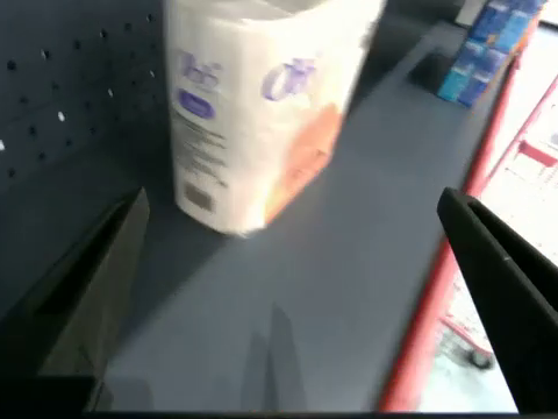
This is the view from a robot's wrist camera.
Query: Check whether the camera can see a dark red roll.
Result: no
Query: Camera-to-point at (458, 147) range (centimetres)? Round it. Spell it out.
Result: forty centimetres
